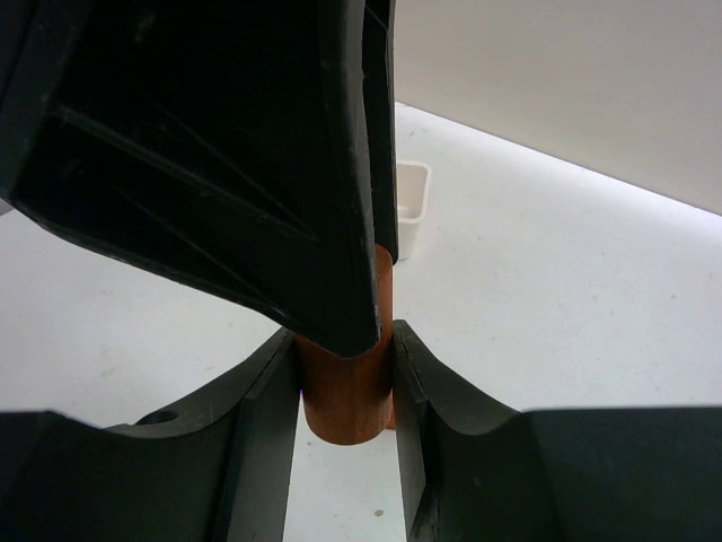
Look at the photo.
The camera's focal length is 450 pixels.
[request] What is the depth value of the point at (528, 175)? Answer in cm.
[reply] 55.5
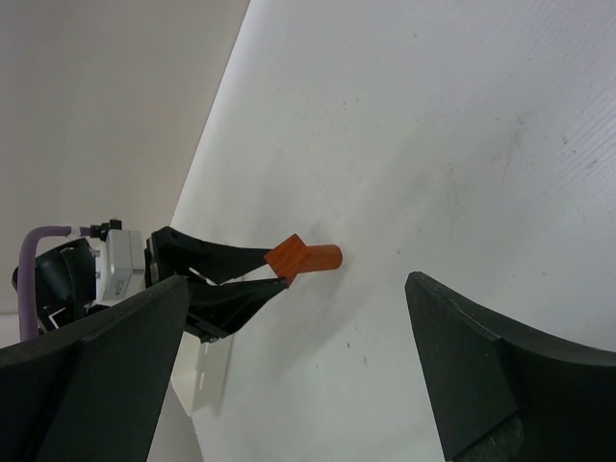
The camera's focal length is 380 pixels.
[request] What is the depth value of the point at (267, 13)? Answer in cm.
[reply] 53.1
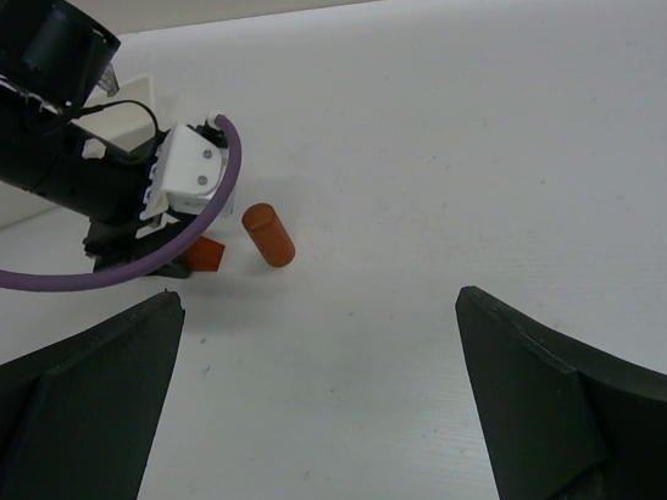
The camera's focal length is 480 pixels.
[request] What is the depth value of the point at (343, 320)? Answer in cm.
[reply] 39.1
